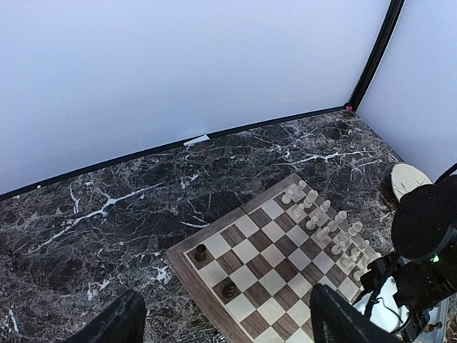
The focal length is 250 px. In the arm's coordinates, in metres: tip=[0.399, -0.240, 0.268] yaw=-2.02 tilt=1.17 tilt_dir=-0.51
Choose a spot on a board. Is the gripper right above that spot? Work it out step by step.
Board: at (264, 250)
Spot straight below the gripper: (200, 340)
Gap right in the image ~ 0.090 m
Gap up in the image ~ 0.131 m
Image right, in the arm's axes = (cos(yaw), sin(yaw)) = (cos(-2.02), sin(-2.02)) = (-0.434, -0.901)
Image up, in the arm's axes = (-sin(yaw), cos(yaw)) = (0.901, -0.434)
Move = gap right * image right + gap up * image up = 0.090 * (-0.434, -0.901) + 0.131 * (0.901, -0.434) = (0.079, -0.138) m
New position = tip + move = (0.399, -0.240) + (0.079, -0.138) = (0.478, -0.378) m
Distance to move = sqrt(0.079**2 + (-0.138)**2) = 0.159 m
Lined up (within 0.02 m)? 0.159 >= 0.02, so no
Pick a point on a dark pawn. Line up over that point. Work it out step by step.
Dark pawn: at (201, 251)
Spot straight below the gripper: (200, 340)
Gap right in the image ~ -0.006 m
Gap up in the image ~ 0.114 m
Image right, in the arm's axes = (cos(yaw), sin(yaw)) = (cos(-2.02), sin(-2.02)) = (-0.434, -0.901)
Image up, in the arm's axes = (-sin(yaw), cos(yaw)) = (0.901, -0.434)
Move = gap right * image right + gap up * image up = -0.006 * (-0.434, -0.901) + 0.114 * (0.901, -0.434) = (0.105, -0.044) m
New position = tip + move = (0.399, -0.240) + (0.105, -0.044) = (0.504, -0.284) m
Distance to move = sqrt(0.105**2 + (-0.044)**2) = 0.114 m
Lined up before moving (within 0.02 m)? 0.114 >= 0.02, so no
